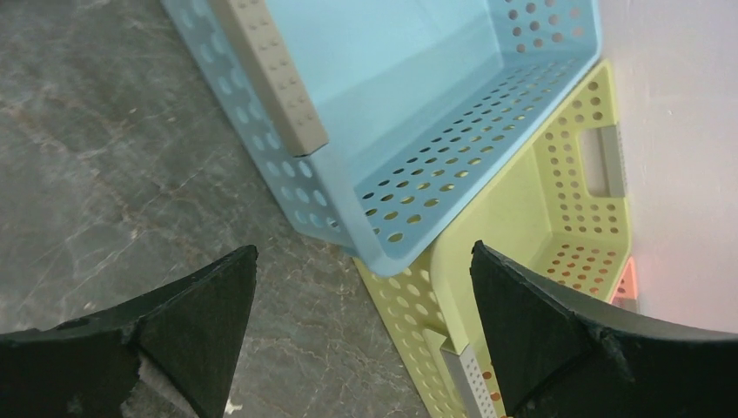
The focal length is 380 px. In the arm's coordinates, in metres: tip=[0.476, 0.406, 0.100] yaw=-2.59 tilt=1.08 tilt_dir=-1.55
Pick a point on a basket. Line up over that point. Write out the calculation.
Basket: at (385, 96)
Going straight down, the gripper lands at: (362, 252)
Offset right in the picture ≈ 0.088 m
Offset up in the picture ≈ 0.093 m
Picture right, in the arm's axes = (cos(yaw), sin(yaw)) = (cos(-2.59), sin(-2.59)) = (-0.852, -0.524)
Picture up, in the arm's axes = (-sin(yaw), cos(yaw)) = (0.524, -0.852)
Move = offset right × picture right + offset up × picture up = 0.088 × (-0.852, -0.524) + 0.093 × (0.524, -0.852) = (-0.026, -0.125) m
New position = tip + move = (0.476, 0.406) + (-0.026, -0.125) = (0.450, 0.281) m
Length of the move = √((-0.026)² + (-0.125)²) = 0.128 m
Lined up before the move (within 0.02 m)? 0.128 ≥ 0.02, so no
